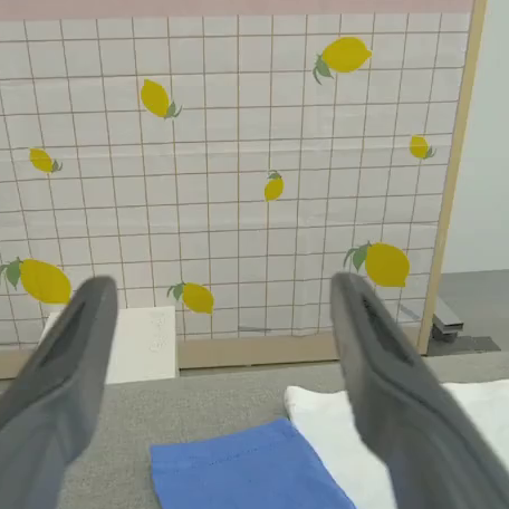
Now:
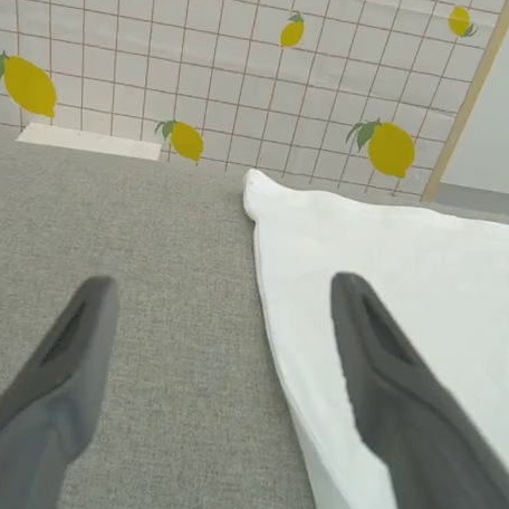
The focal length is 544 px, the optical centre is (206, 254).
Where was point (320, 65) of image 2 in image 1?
[305, 208]
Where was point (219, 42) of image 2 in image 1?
[210, 210]
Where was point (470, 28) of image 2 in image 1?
[430, 150]
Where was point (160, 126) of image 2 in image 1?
[170, 290]
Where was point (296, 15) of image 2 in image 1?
[273, 173]
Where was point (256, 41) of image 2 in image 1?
[243, 202]
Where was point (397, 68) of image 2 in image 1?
[374, 196]
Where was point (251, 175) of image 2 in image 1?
[293, 394]
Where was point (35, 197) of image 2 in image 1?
[115, 469]
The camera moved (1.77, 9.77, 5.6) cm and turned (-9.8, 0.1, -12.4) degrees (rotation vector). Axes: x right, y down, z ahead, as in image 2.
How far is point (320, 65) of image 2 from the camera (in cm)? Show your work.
Same point in image 1: (305, 208)
Lens distortion: small
With the camera's turn undone = (305, 208) rotated by (9.8, -0.1, 12.4) degrees = (325, 136)
Disparity in y = 136 - 65 = 71 px
Pixels from centre = 136 - 254 = -118 px
Depth = (focal length * move down - pixels from centre * move ahead) / disparity = (544 * 9.77 - (-118) * 5.6) / 71 = (5314.88 - (-660.8)) / 71 = 5975.68 / 71 = 84.2 cm
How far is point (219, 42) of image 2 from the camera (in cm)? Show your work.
Same point in image 1: (210, 210)
Lens distortion: small
With the camera's turn undone = (210, 210) rotated by (9.8, -0.1, 12.4) degrees = (229, 117)
Disparity in y = 117 - 42 = 75 px
Pixels from centre = 117 - 254 = -137 px
Depth = (focal length * move down - pixels from centre * move ahead) / disparity = (544 * 9.77 - (-137) * 5.6) / 75 = (5314.88 - (-767.2)) / 75 = 6082.08 / 75 = 81.1 cm
